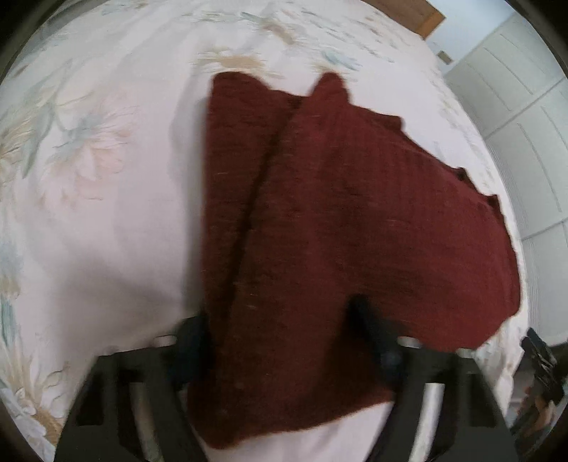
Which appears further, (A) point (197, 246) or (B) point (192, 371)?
(A) point (197, 246)

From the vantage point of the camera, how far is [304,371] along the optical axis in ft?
0.274

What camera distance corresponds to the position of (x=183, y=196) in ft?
0.347

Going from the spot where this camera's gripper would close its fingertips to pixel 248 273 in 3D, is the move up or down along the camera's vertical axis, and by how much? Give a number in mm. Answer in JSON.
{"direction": "up", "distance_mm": 21}

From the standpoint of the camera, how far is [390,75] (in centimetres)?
30.1

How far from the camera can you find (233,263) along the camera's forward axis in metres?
0.092

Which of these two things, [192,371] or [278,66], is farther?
[278,66]

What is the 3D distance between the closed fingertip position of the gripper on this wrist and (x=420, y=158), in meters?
0.153

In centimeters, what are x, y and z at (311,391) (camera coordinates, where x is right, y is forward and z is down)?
(1.2, 8.5, 7.1)

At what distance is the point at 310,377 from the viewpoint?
0.279 ft

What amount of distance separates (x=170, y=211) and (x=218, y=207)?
28mm

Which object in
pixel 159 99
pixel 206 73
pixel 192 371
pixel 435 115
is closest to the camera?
pixel 192 371

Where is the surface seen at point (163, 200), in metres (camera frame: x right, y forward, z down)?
(-0.063, 0.101, -0.021)

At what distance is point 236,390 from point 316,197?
9.8 cm

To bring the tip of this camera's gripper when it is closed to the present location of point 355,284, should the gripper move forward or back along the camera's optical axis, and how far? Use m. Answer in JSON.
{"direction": "back", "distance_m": 0.022}

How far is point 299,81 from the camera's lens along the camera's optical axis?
0.170 metres

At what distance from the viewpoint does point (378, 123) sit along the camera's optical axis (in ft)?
0.541

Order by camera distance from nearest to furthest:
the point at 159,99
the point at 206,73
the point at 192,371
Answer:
the point at 192,371
the point at 159,99
the point at 206,73

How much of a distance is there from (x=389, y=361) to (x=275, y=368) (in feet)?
0.148

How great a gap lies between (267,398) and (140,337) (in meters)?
0.064

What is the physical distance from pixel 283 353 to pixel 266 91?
0.147 m

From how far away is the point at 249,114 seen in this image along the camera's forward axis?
0.357 feet

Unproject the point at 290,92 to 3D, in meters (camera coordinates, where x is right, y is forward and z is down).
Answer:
(0.005, 0.158, -0.127)

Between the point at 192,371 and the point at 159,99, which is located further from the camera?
the point at 159,99

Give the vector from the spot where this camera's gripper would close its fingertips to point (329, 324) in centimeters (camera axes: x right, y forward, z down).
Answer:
(2.0, -3.6, 0.4)

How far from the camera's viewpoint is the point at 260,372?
7.7cm

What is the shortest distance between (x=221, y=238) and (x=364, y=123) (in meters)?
0.136
